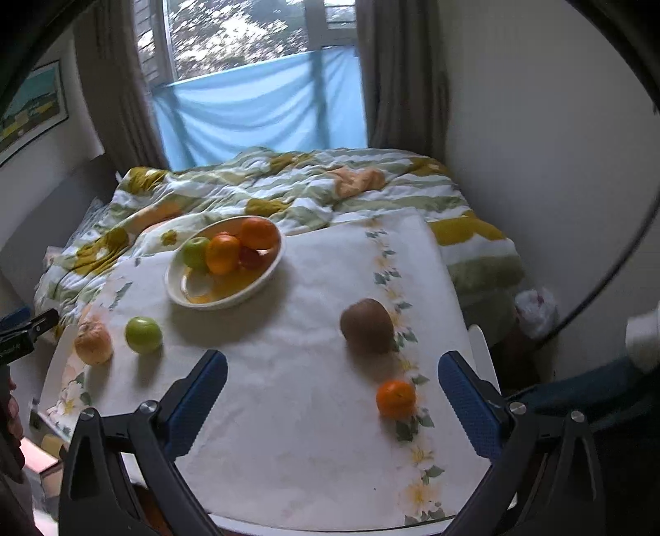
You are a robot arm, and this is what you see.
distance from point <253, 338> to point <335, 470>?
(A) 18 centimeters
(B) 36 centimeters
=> A
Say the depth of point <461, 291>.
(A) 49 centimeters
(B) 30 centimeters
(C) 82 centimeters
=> A
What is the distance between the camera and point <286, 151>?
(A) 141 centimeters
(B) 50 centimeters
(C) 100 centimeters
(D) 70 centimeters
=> A
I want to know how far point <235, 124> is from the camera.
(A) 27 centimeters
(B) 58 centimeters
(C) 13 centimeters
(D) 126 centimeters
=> D
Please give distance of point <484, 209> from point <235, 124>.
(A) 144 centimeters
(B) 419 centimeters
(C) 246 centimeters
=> A
